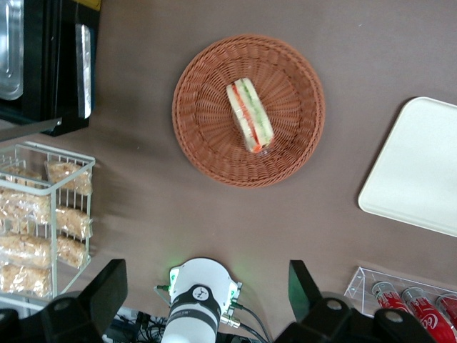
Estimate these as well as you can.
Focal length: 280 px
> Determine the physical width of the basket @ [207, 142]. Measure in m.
Best guess: 0.293 metres.
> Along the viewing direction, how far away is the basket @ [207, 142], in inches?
Looks like 23.8 inches.
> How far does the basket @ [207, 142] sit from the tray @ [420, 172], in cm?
Roughly 46.8 centimetres.
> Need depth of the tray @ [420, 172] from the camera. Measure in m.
Approximately 0.596 metres.
